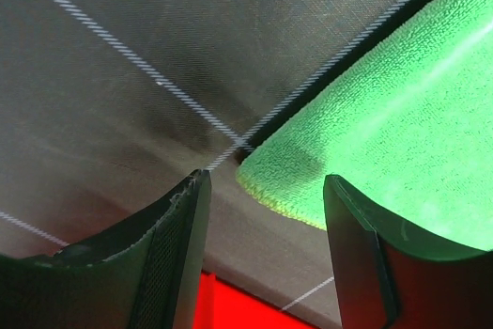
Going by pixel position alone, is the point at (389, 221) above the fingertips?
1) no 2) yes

1

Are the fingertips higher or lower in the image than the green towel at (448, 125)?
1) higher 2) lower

2

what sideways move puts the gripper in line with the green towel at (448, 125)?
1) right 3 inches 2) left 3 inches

1

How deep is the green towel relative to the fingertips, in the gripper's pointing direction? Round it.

1 inch.

